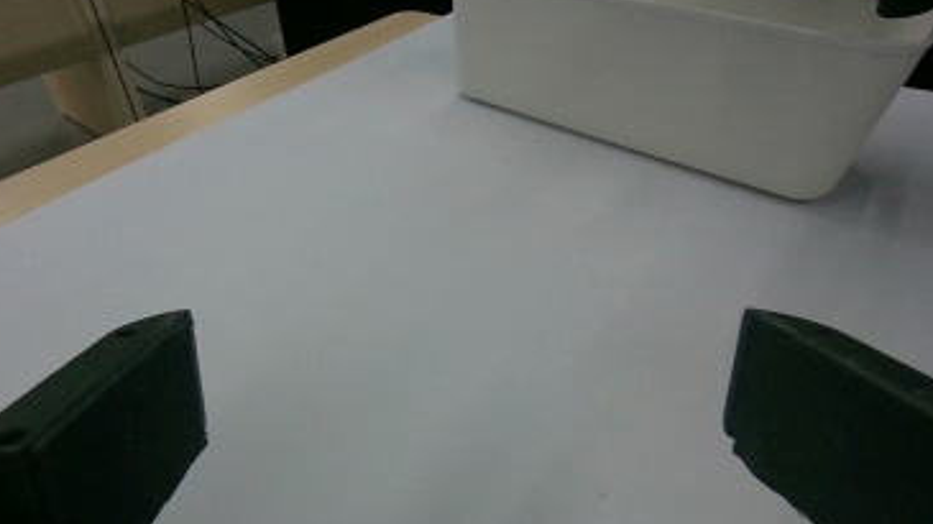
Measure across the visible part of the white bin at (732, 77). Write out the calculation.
Physical size ≈ 25.7 cm
Edges: (463, 90), (895, 90)
Apparent size = 895 − 463 = 432 px
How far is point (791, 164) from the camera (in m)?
0.309
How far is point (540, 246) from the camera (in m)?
0.308
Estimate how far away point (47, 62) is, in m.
1.420
